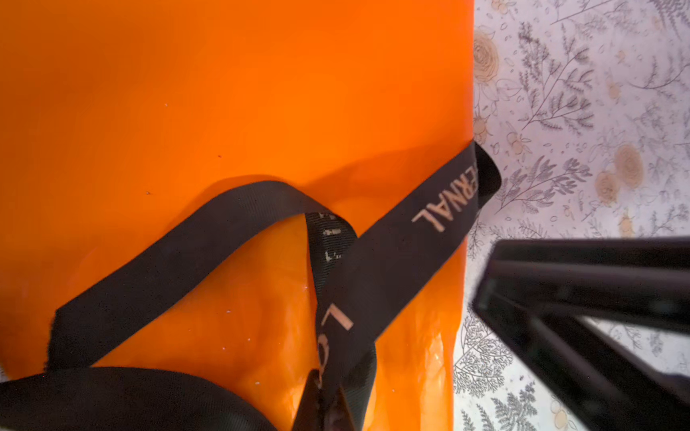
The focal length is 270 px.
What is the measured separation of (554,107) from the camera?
0.245 m

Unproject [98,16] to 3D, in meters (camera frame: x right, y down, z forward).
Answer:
(-0.101, -0.076, 0.106)

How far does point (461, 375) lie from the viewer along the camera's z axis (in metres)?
0.180

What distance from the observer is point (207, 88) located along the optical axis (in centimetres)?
11.4

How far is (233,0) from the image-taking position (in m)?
0.115

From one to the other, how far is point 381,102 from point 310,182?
1.89 inches

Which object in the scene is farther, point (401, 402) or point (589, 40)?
point (589, 40)

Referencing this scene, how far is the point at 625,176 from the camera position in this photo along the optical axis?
0.878 feet

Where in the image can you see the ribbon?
(400,244)

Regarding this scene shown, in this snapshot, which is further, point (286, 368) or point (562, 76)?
point (562, 76)

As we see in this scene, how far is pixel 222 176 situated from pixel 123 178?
0.040 meters

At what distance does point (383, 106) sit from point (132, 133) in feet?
0.360

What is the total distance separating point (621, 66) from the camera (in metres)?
0.285

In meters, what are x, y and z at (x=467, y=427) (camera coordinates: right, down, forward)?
(0.081, 0.132, 0.177)

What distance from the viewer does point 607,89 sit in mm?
274

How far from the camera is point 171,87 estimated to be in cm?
11.1

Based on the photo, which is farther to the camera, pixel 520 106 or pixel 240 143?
pixel 520 106

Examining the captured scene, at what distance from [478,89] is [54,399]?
0.935 ft
